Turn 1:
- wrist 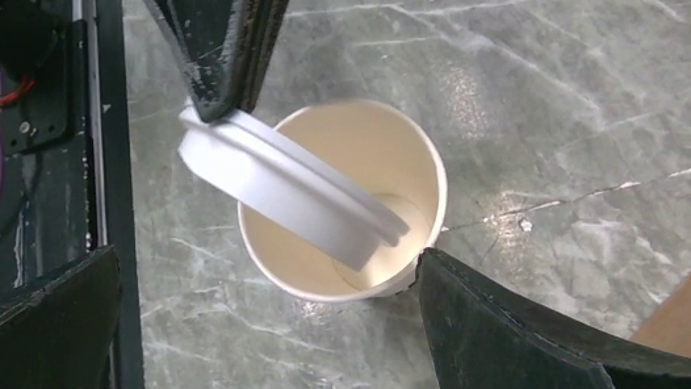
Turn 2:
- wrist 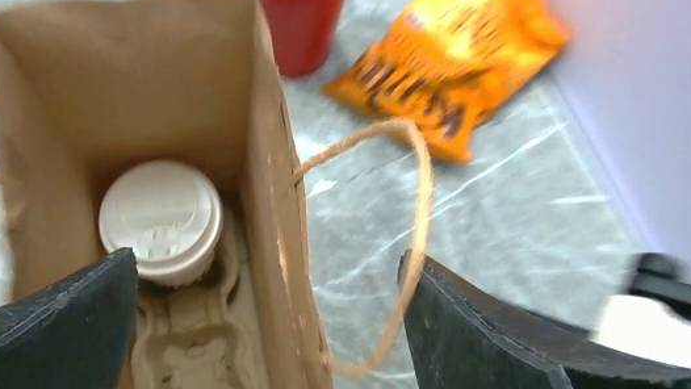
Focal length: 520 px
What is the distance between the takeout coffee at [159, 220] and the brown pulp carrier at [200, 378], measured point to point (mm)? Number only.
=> 180
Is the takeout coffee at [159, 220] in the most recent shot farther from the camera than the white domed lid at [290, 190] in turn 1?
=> yep
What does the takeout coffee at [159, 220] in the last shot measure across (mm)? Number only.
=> 90
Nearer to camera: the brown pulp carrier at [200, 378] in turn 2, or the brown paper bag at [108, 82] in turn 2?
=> brown paper bag
